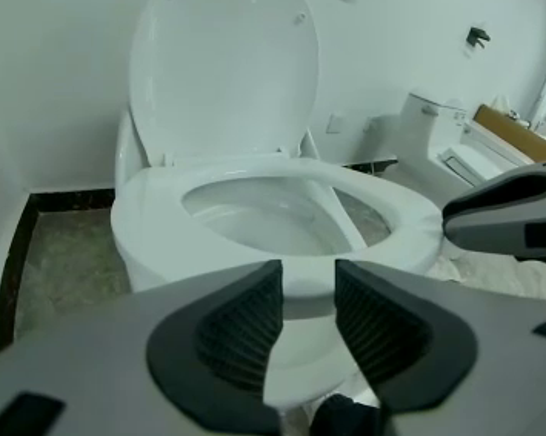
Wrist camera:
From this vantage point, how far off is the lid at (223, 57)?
0.36 m
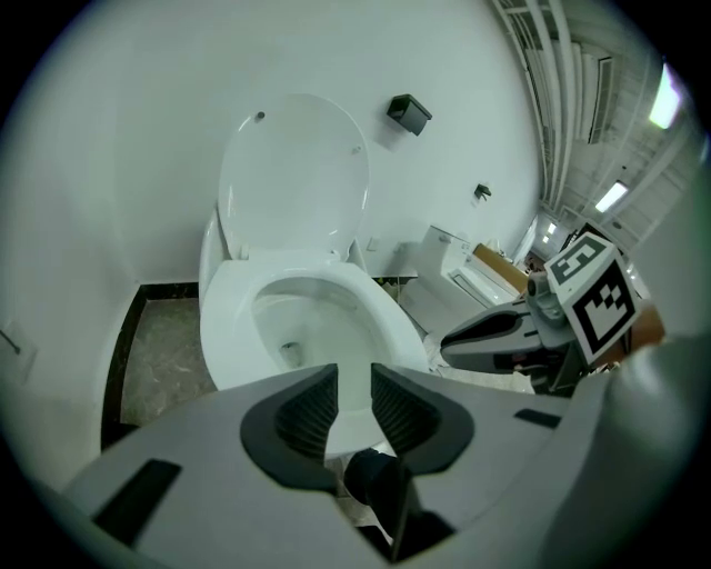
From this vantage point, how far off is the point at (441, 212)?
1.15 m
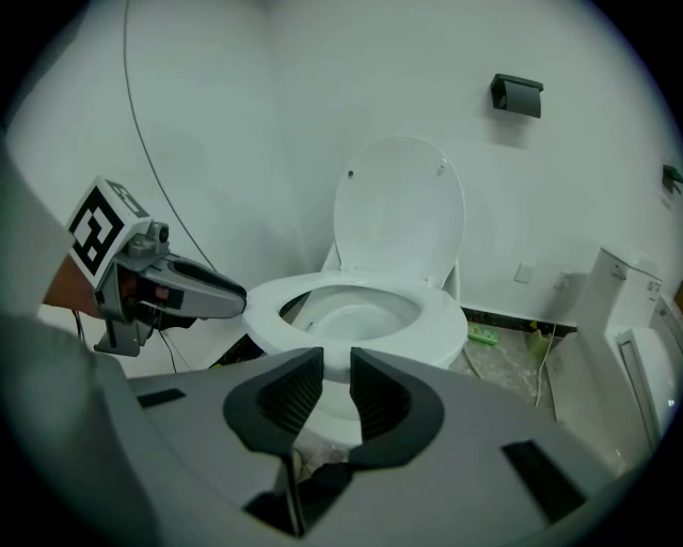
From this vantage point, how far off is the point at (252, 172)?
0.67 m
